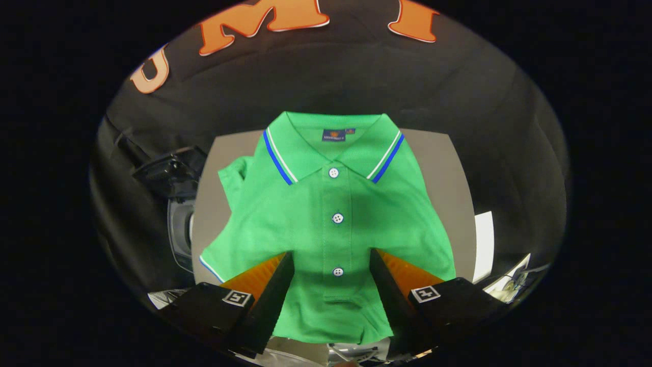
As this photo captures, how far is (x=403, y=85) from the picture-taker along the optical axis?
0.490 metres

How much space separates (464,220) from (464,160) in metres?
0.955

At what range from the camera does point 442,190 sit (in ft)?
0.614

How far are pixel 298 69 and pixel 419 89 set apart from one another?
1.626 feet

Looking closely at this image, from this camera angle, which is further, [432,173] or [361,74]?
[361,74]

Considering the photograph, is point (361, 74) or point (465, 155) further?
point (465, 155)

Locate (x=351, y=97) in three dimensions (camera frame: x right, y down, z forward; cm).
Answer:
(8.6, -41.4, 57.7)

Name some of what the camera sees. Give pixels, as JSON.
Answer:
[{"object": "folded green polo shirt", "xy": [326, 213]}, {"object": "grey table", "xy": [438, 168]}, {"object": "white sheet", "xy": [484, 244]}]

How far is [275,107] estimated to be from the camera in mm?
609

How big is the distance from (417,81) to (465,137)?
58.1 cm

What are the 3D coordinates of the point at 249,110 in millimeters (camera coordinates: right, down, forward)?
(-370, -392, 602)

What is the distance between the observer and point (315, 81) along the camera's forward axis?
49.4cm

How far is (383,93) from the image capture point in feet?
1.791

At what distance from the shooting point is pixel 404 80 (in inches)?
18.28

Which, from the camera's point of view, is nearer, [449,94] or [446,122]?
[449,94]

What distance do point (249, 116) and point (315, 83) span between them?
362mm

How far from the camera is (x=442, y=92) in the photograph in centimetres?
47.1

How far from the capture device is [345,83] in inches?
20.04
